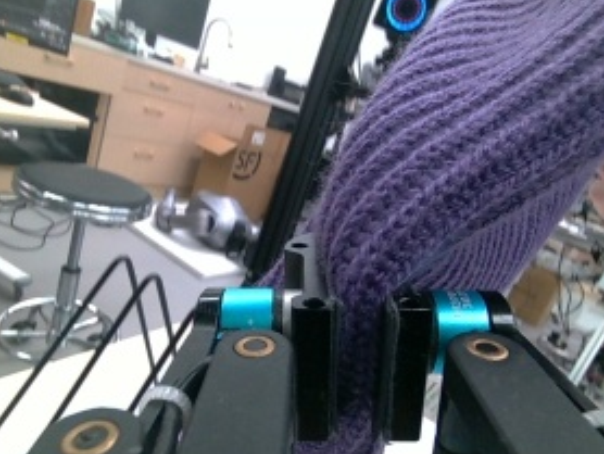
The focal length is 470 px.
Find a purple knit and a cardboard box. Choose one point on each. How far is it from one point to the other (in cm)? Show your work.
Purple knit: pixel (537, 74), depth ≈ 8.0 cm
Cardboard box: pixel (242, 161), depth ≈ 304.8 cm
Gap in the image plane ≈ 67.2 cm
Depth gap = 304.8 - 8.0 = 296.8 cm
Straight-line distance = √(gap in the image plane² + depth gap²) = √(67.2² + 296.8²) = 304.3 cm
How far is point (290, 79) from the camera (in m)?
3.824
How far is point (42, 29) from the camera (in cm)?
156.5
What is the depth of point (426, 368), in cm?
8.5
